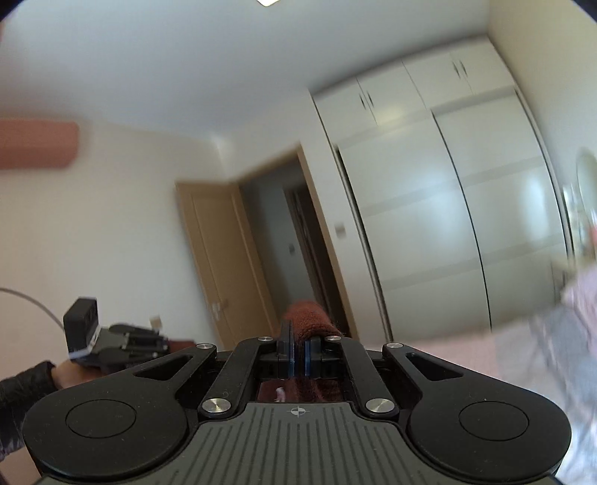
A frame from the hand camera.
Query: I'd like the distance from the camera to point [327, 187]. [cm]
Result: 221.2 cm, roughly.
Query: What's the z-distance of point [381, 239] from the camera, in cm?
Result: That's 209.3 cm.
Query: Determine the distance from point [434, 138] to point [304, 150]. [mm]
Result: Just about 1091 mm.
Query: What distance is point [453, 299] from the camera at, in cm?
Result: Close to 188.6 cm.
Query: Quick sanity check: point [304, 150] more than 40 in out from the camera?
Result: Yes
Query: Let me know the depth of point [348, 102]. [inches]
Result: It's 78.6 in away.
